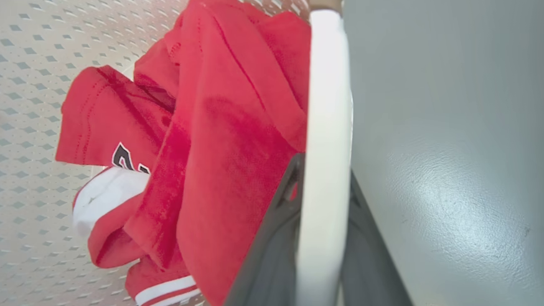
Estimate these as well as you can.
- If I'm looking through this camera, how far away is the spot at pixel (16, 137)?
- 24.1 centimetres
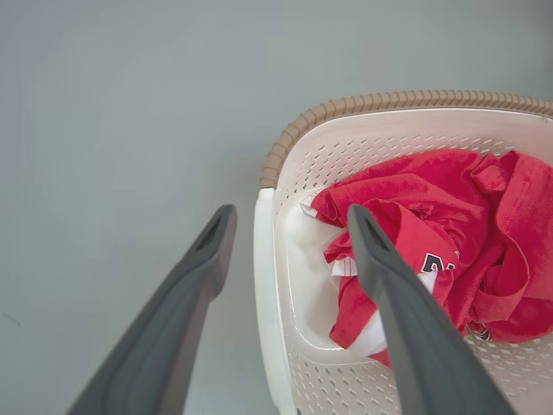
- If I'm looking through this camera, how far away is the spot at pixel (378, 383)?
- 22.8 centimetres
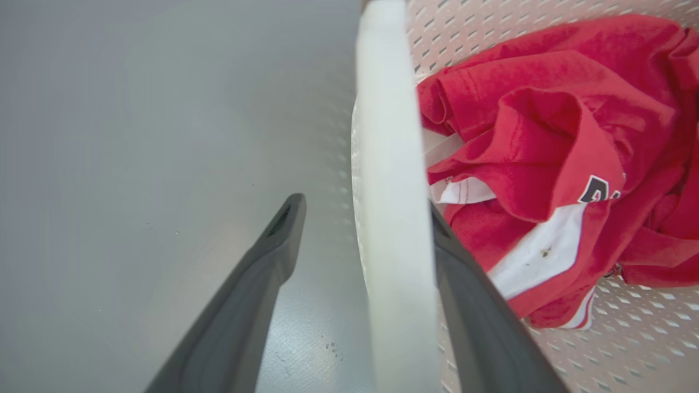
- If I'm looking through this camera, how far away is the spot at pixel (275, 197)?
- 19.6 centimetres
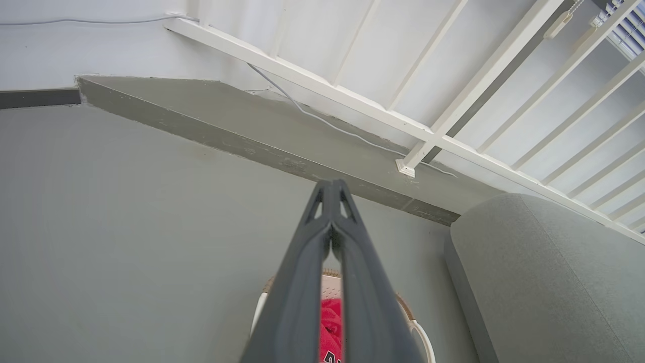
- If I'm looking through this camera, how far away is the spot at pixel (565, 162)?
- 93.8 centimetres
